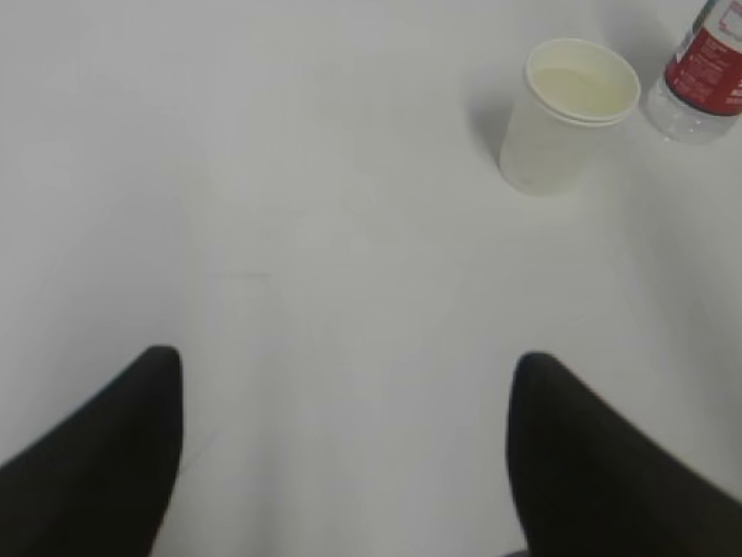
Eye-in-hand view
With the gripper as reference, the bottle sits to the right.
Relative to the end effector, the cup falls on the right.
